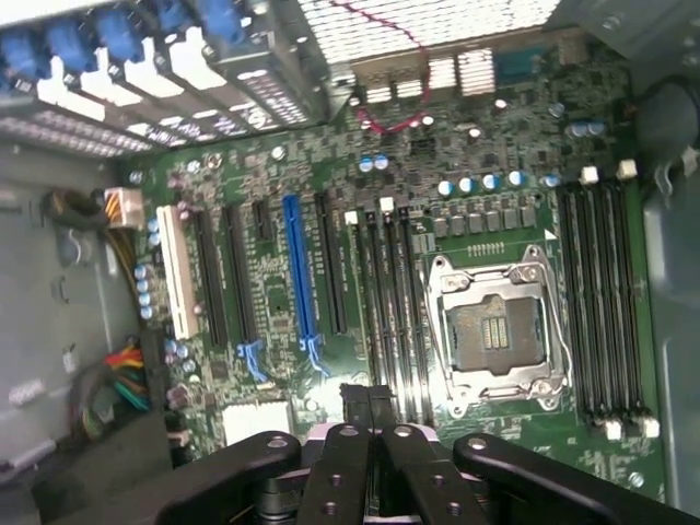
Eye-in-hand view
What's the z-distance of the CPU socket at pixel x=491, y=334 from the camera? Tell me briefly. 0.265 metres or so.
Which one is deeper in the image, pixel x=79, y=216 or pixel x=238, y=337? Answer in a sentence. The more distant is pixel x=238, y=337.
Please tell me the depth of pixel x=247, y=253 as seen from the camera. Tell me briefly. Maybe 0.285 metres.
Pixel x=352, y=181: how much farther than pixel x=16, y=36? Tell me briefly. About 0.114 metres further away.
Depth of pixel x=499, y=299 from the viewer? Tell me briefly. Roughly 0.263 metres.
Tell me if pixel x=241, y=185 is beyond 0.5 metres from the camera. No.
